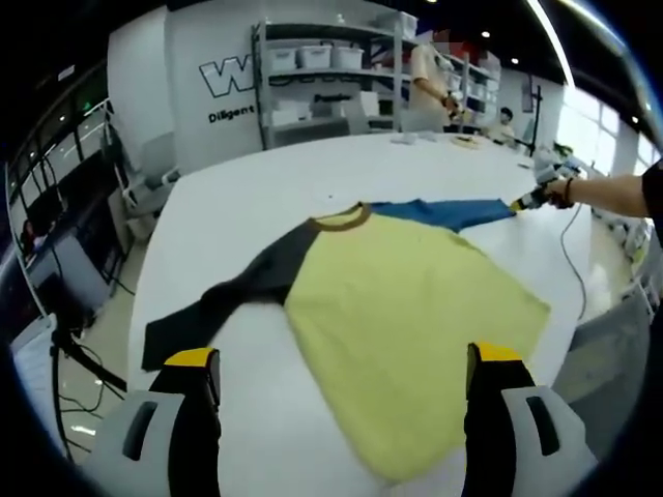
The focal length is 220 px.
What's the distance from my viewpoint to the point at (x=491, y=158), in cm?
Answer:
roughly 90.6 cm
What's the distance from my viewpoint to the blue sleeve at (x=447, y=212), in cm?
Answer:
roughly 44.9 cm
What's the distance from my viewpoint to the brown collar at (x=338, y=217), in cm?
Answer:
roughly 44.0 cm
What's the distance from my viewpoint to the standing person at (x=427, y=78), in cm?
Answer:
roughly 108.3 cm
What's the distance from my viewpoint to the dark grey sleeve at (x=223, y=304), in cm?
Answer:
roughly 27.5 cm
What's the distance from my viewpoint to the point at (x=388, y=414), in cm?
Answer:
roughly 17.3 cm
